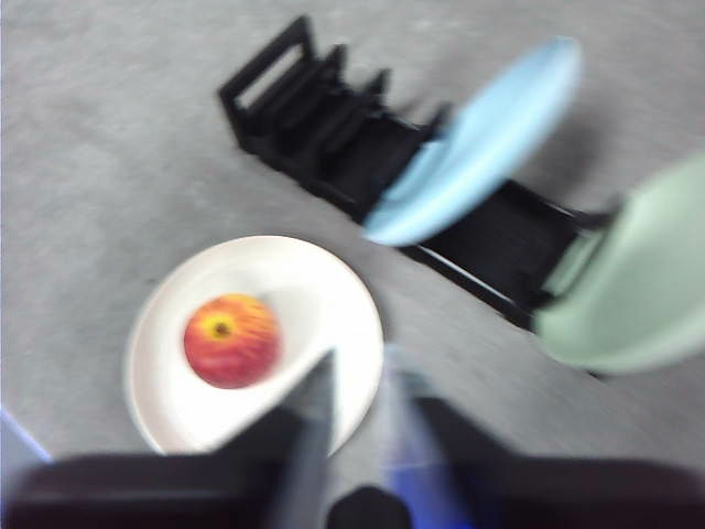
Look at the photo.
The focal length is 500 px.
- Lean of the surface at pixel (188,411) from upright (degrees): 74 deg
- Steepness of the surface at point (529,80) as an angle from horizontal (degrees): 51 deg
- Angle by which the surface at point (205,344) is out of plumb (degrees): 82 deg
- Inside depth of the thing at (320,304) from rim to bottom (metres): 0.025m
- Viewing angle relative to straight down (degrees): 23 deg
